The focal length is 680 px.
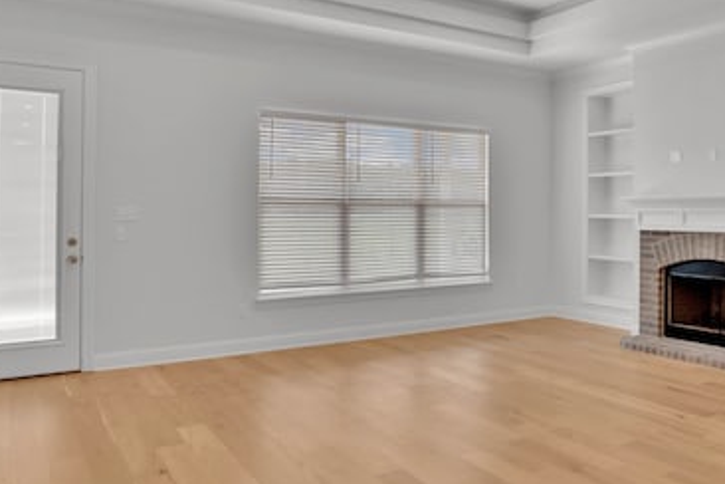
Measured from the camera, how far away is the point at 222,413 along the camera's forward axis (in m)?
4.31

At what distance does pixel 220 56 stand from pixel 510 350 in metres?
3.53

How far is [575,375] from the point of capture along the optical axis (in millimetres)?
4904

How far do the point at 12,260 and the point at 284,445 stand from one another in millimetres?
2768

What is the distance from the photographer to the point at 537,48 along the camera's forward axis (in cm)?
655

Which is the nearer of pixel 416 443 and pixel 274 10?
pixel 416 443

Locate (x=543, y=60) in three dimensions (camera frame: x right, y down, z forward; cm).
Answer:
(190, -190, 680)

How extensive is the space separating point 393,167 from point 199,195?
6.12ft

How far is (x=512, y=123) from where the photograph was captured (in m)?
7.29

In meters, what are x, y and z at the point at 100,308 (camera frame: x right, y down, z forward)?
(-1.95, 0.49, 5.52)

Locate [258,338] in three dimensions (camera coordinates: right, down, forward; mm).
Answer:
(-865, 818, 6076)

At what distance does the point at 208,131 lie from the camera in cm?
585

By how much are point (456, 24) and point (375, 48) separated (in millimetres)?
818

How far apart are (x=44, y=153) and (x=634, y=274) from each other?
5394mm

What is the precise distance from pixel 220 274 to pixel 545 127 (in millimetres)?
3953

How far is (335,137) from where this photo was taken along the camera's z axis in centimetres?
638

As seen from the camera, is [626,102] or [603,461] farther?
[626,102]

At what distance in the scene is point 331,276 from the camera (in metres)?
6.42

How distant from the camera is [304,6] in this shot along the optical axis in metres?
5.49

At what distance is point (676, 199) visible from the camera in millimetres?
5602

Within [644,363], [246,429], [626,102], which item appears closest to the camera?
[246,429]

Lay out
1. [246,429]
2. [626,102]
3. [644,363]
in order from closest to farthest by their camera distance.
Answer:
[246,429] → [644,363] → [626,102]

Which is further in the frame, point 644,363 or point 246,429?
point 644,363
